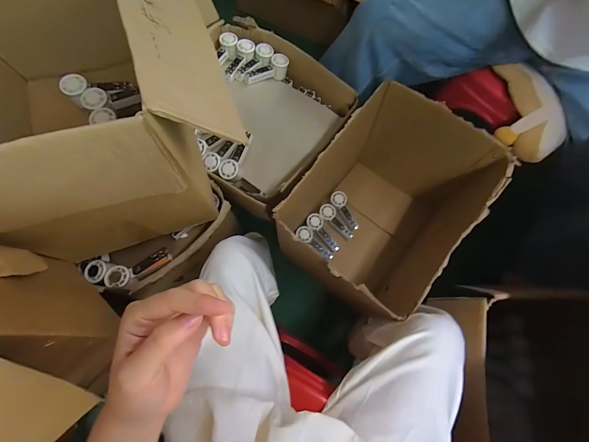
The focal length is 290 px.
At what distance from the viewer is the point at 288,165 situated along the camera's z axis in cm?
95.9

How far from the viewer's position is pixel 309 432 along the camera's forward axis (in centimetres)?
38.1

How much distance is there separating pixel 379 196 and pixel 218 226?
60.8cm

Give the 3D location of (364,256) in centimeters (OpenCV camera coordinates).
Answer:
(24.6, 12.4, 102.4)

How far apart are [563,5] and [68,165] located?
94.1cm

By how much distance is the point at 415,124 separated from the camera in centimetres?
82.1

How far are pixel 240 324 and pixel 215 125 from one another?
1.025 feet

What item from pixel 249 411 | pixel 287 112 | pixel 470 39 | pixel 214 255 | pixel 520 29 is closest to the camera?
pixel 249 411

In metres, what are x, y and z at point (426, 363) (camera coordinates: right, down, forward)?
(0.212, 0.229, 0.466)

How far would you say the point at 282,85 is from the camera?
3.182 feet

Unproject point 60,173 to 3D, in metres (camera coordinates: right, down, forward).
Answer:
(-0.309, -0.063, 0.382)

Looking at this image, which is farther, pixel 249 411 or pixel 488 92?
pixel 488 92

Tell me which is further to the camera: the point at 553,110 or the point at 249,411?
the point at 553,110

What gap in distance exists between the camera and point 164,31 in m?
0.42

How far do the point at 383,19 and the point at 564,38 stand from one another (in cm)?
38.6

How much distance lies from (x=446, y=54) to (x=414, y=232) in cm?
54.4

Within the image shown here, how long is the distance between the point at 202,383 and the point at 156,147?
0.34m

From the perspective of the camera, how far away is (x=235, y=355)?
45.5 centimetres

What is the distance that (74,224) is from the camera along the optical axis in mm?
589

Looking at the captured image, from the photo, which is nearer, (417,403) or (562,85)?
(417,403)

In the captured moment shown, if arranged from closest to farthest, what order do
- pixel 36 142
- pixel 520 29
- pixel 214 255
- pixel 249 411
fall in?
pixel 36 142 < pixel 249 411 < pixel 214 255 < pixel 520 29

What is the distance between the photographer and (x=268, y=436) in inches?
14.22

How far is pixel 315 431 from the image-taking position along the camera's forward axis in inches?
15.19
